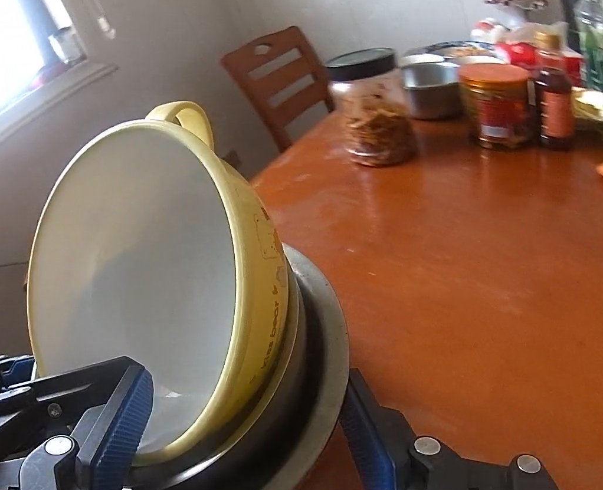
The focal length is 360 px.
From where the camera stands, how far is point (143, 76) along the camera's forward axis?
3.299 ft

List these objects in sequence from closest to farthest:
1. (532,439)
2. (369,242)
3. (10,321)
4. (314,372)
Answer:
(314,372), (532,439), (369,242), (10,321)

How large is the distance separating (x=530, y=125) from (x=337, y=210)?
29.1 centimetres

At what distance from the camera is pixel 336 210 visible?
1.335ft

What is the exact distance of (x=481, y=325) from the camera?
9.54 inches

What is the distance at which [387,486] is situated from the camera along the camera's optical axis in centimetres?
6.6

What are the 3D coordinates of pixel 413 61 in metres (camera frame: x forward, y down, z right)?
(0.623, -0.358, 0.227)

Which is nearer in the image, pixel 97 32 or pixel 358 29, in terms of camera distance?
pixel 97 32

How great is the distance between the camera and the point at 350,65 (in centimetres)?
38.8

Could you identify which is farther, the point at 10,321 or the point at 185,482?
the point at 10,321

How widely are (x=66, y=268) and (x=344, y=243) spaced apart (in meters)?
0.268

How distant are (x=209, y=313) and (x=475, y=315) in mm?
205

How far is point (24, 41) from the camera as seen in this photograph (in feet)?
2.372

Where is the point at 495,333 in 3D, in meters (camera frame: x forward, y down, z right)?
(0.232, 0.059, 0.143)

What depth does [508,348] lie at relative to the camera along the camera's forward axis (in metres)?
0.220

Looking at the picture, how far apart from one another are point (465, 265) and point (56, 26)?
1.211 meters

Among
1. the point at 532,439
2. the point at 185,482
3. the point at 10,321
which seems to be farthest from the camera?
the point at 10,321

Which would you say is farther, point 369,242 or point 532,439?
point 369,242

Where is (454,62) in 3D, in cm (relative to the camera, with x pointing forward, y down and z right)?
(55.4, -32.6, 28.2)

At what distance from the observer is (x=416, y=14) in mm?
984

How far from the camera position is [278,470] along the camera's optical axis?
0.301ft

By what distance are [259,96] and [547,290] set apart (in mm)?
1042

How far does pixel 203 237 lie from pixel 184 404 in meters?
0.064
